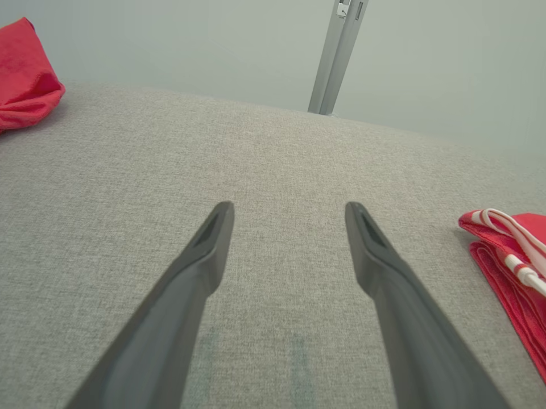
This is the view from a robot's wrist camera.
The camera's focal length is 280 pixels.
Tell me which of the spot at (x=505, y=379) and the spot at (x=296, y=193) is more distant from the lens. the spot at (x=296, y=193)
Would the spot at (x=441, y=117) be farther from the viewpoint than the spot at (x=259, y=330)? yep
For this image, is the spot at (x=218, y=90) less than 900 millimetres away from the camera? yep
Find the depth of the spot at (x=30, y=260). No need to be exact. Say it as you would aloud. one hundred sixty millimetres
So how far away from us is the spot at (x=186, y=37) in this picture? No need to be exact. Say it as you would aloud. five hundred ninety-six millimetres
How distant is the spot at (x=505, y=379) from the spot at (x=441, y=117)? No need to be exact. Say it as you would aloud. seven hundred fifty-nine millimetres
